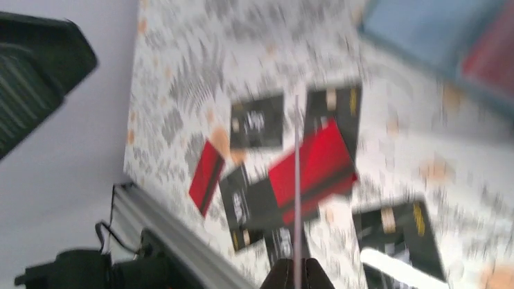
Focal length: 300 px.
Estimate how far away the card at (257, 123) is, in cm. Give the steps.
True size ≈ 4.7 cm
Endpoints: (257, 100), (257, 147)
Apparent size = 147 - 100 = 47 px
Distance = focal length × true size / apparent size = 300 × 4.7 / 47 = 30.0 cm
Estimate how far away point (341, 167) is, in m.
0.22
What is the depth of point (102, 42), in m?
0.56
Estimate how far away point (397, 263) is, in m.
0.19
